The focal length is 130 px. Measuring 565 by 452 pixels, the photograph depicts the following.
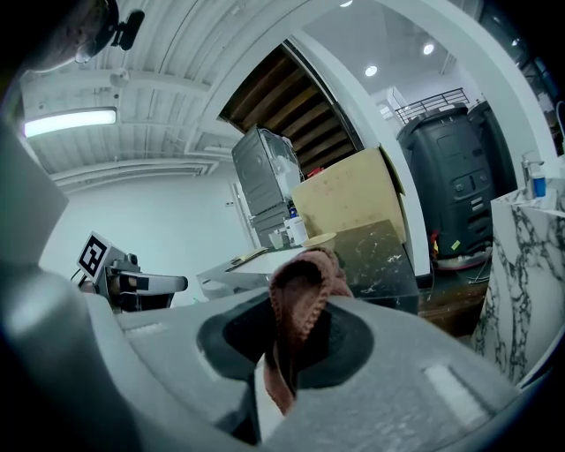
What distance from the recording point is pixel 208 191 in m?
2.59

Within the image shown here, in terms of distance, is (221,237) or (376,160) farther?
(221,237)

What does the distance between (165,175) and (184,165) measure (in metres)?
0.46

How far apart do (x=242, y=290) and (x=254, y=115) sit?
86.58 inches

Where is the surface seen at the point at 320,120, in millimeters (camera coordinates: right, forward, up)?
(537, 1714, 1544)

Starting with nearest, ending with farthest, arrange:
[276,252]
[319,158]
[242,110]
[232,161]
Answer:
[276,252] → [242,110] → [319,158] → [232,161]

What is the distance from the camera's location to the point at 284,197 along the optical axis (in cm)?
117.2

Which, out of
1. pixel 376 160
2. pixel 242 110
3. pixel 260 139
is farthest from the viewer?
pixel 242 110

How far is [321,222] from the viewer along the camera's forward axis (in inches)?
28.86

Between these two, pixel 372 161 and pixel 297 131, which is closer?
pixel 372 161

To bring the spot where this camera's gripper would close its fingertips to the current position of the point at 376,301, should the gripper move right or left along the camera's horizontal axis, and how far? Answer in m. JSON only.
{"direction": "right", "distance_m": 0.133}

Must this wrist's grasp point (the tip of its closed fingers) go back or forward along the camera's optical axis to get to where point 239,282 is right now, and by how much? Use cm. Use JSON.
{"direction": "forward", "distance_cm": 30.8}

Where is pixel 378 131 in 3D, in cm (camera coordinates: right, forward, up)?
(54.1, 59.2, 52.0)

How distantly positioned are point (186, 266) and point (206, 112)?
7.809ft

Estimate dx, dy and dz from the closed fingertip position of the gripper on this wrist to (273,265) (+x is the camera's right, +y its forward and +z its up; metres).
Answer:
(-0.038, 0.408, -0.119)

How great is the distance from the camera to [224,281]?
1.537 feet

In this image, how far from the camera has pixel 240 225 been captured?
116.46 inches

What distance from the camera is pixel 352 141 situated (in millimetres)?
1857

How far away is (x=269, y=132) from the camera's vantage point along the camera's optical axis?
1264mm

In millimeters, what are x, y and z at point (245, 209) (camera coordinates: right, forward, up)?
(-931, 3123, 294)

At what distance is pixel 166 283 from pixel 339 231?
2.236ft

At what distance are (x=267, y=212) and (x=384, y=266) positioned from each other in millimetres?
1155

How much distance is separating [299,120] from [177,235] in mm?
2756

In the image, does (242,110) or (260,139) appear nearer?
(260,139)

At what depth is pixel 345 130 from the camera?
1.72 meters

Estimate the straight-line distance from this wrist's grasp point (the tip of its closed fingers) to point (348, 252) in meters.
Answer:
0.32

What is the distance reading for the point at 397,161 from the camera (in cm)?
57.0
